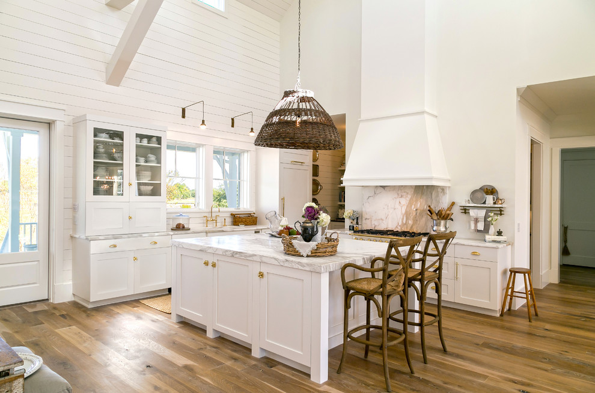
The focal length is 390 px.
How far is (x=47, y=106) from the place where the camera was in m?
4.79

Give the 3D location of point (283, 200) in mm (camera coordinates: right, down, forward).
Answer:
(-262, 72, 7219)

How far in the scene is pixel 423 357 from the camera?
126 inches

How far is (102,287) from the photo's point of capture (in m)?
4.74

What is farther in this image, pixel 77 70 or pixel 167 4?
pixel 167 4

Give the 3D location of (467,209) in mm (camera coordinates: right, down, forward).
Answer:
(2304, 175, 5281)

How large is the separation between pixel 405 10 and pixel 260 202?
13.0ft

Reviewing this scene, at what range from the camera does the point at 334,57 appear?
6.90m

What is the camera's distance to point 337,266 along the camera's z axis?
9.59ft

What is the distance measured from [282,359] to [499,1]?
200 inches

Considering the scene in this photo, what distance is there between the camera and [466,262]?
481cm

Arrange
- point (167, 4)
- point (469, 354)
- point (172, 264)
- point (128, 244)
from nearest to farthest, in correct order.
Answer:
point (469, 354), point (172, 264), point (128, 244), point (167, 4)

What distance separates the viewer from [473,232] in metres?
5.21

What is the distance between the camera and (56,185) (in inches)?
193

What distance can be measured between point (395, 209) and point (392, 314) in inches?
106

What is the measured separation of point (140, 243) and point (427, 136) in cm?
404

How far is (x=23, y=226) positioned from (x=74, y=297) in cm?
108

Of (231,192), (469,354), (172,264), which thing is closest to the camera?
(469,354)

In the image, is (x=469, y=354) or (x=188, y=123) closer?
(x=469, y=354)

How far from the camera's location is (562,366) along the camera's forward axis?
124 inches

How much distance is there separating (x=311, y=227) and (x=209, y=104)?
409 cm

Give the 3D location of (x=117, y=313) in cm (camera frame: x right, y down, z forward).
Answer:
(-208, 135, 449)

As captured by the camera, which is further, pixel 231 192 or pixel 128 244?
pixel 231 192
